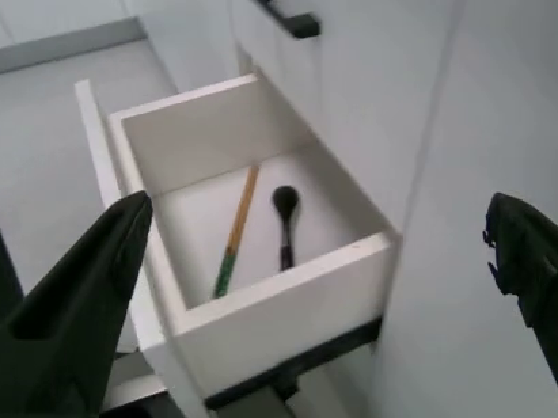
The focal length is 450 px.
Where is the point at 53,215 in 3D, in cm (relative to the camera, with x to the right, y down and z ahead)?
(-53.4, 1.5, 106.0)

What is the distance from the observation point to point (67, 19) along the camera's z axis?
1489mm

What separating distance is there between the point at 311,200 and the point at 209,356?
24.3 cm

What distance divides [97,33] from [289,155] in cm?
122.5

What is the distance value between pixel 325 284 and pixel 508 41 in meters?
0.246

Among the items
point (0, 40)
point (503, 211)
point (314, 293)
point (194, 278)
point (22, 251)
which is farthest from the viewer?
point (0, 40)

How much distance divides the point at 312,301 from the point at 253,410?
241 millimetres

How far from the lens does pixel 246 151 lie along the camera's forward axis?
0.613m

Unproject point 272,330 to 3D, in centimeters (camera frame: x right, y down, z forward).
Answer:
(-0.6, 11.0, 39.8)

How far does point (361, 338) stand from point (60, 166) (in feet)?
3.253

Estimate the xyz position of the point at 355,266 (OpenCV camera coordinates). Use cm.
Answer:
(6.4, 4.9, 37.2)

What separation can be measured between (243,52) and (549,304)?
54.9 cm

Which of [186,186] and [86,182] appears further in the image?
[86,182]

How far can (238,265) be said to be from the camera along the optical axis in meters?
0.532

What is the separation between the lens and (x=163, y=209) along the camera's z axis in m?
0.616

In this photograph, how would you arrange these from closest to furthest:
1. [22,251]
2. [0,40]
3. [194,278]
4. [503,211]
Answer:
1. [503,211]
2. [194,278]
3. [22,251]
4. [0,40]

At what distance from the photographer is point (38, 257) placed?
38.82 inches

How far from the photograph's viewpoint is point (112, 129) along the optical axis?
20.73 inches

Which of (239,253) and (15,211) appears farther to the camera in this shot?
(15,211)

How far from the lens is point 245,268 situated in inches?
20.69

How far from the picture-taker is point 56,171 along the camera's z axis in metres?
1.158

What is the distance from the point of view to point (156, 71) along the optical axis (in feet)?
4.508

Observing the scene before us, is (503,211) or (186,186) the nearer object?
(503,211)
